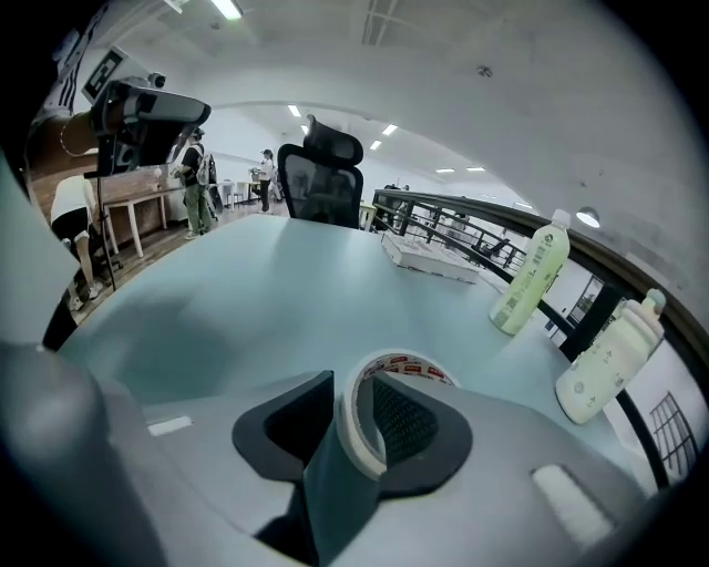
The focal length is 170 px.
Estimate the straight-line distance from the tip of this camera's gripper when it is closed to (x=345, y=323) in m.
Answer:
0.07

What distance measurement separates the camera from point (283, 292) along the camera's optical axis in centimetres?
19.8

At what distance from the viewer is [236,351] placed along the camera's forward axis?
0.12m

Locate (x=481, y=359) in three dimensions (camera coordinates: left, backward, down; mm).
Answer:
(-155, -165, 88)

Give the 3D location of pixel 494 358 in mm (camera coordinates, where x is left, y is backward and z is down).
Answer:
(-182, -169, 93)

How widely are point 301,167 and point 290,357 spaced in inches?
25.93

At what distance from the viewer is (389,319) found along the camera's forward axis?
198 mm

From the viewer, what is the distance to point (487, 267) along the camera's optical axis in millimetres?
548

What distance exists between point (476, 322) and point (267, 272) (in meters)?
0.34

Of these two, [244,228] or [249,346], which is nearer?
[249,346]

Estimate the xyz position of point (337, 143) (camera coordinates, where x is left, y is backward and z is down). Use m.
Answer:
(0.070, -0.590, -0.617)

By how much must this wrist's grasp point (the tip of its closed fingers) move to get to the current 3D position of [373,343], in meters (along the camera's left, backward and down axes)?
(-0.027, -0.055, 0.004)

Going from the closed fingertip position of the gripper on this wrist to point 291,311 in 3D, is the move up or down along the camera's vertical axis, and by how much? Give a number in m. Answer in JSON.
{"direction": "up", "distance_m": 0.026}

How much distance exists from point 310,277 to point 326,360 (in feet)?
0.46

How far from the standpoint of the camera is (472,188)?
180.42 inches

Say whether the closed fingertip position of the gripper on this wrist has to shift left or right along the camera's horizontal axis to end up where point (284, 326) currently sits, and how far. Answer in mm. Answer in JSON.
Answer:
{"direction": "left", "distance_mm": 61}

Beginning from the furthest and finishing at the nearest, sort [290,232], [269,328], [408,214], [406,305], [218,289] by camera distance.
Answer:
1. [408,214]
2. [290,232]
3. [406,305]
4. [218,289]
5. [269,328]

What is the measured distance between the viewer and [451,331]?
20.2 cm

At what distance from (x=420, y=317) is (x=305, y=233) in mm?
353

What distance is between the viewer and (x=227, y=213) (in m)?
3.33

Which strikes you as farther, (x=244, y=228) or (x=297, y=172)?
(x=297, y=172)

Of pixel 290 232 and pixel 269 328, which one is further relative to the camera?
pixel 290 232

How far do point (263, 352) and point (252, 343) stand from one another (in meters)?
0.01

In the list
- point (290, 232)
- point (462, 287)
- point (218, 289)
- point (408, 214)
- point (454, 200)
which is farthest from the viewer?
point (408, 214)

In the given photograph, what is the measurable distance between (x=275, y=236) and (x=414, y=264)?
12.79 inches

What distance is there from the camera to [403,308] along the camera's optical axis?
0.739ft

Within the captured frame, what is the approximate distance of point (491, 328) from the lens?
0.749 ft
